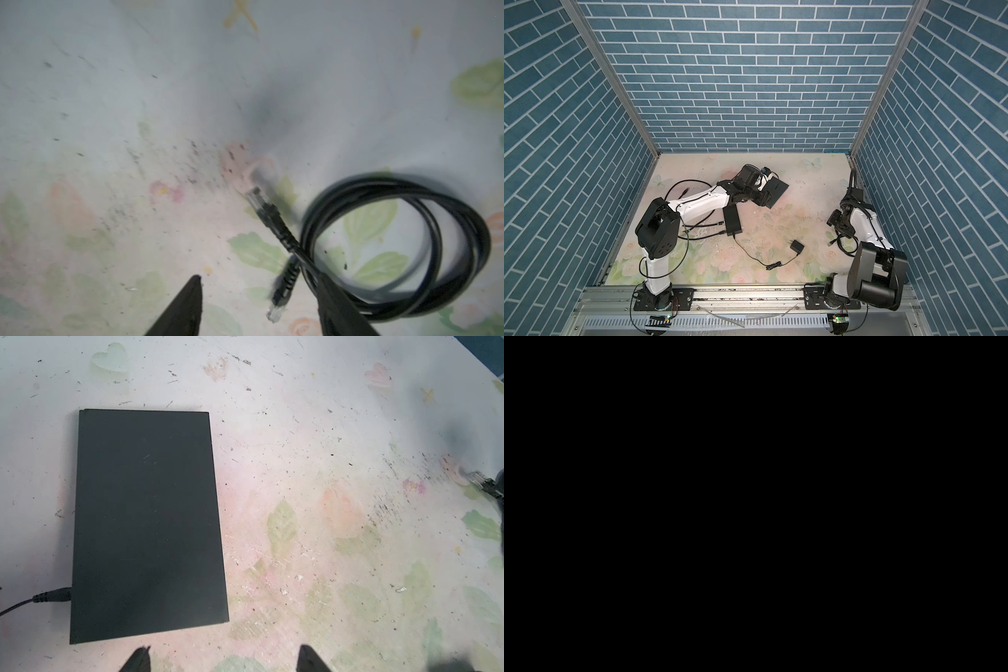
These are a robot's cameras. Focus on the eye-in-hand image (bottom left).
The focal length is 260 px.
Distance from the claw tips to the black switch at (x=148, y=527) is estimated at 4.5 in.
